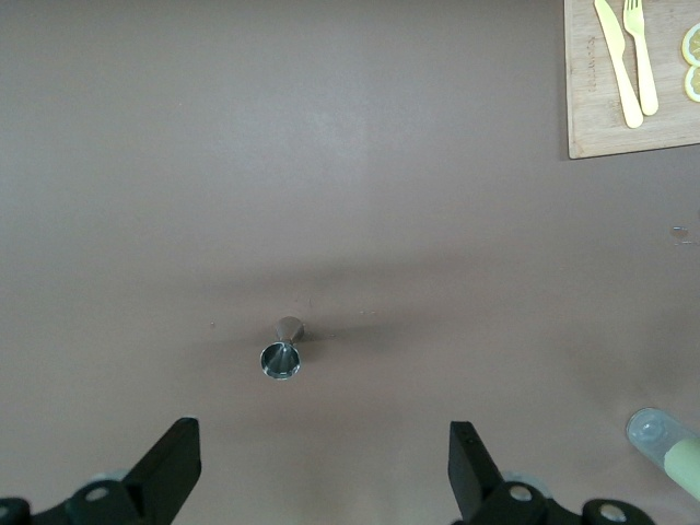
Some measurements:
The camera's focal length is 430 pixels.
**Question:** Please report how much more distance separates the camera from the spot at column 219, row 463 than from the spot at column 211, row 20.
a) 0.062 metres
b) 0.117 metres
**Answer:** b

**Question:** Guess how far the spot at column 27, row 113 is from the lens.
a) 0.543 metres
b) 1.090 metres
c) 1.545 metres
d) 0.769 metres
**Answer:** a

**Question:** Distance of the spot at column 27, row 113 relative to the spot at column 219, row 463?
a) 0.853 metres
b) 0.557 metres
**Answer:** b

**Question:** I need to know: is the spot at column 450, row 491 nearer the camera than the spot at column 42, row 155 is?
a) No
b) Yes
**Answer:** a

